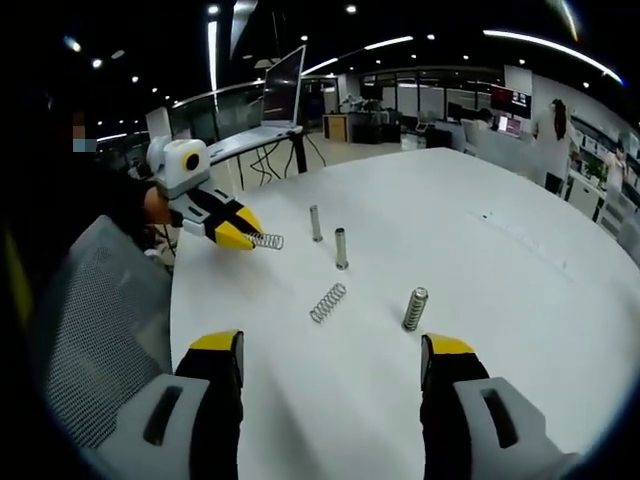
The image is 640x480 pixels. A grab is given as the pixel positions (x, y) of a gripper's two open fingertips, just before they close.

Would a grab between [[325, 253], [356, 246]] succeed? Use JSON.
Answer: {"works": true}

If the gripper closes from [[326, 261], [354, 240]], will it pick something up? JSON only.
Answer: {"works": true}

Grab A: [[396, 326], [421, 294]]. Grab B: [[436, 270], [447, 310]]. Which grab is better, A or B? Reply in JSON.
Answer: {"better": "A", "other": "misses"}

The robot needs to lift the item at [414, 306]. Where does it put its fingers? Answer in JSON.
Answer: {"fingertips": [[389, 304], [437, 318]]}

